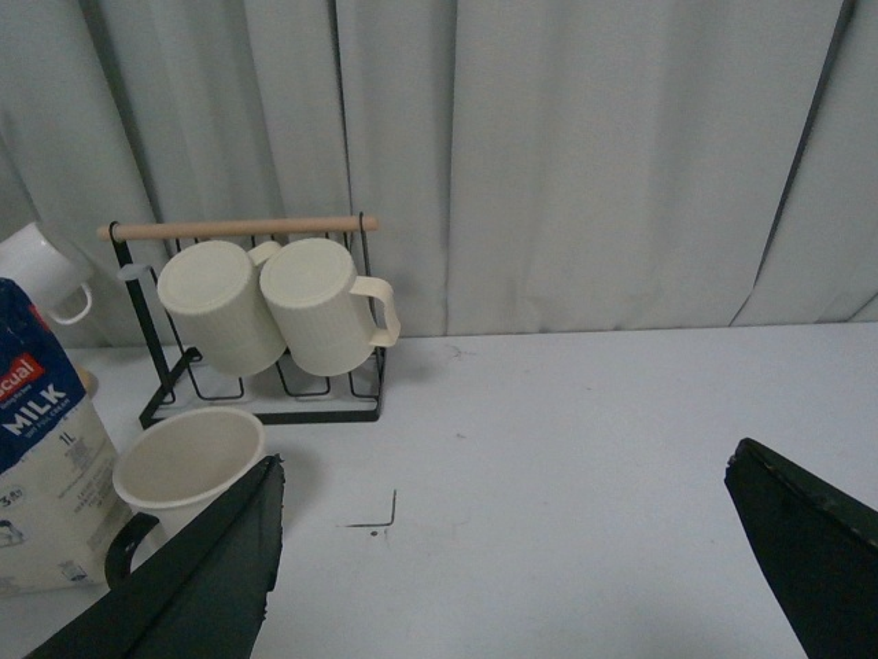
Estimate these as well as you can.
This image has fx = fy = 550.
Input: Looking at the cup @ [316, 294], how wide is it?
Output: approximately 0.09 meters
